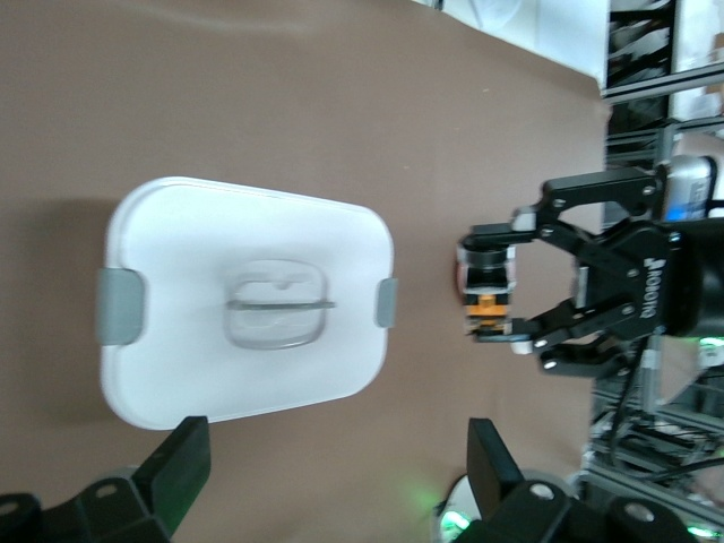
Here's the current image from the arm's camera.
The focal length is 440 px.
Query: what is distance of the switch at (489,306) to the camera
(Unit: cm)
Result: 33.3 centimetres
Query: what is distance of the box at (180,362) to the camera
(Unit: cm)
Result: 41.0 centimetres
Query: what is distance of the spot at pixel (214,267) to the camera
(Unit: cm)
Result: 42.4 centimetres
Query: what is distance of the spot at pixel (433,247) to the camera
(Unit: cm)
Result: 85.5 centimetres
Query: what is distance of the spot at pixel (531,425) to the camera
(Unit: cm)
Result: 117.1 centimetres
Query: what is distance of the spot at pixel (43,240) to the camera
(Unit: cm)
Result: 45.7 centimetres
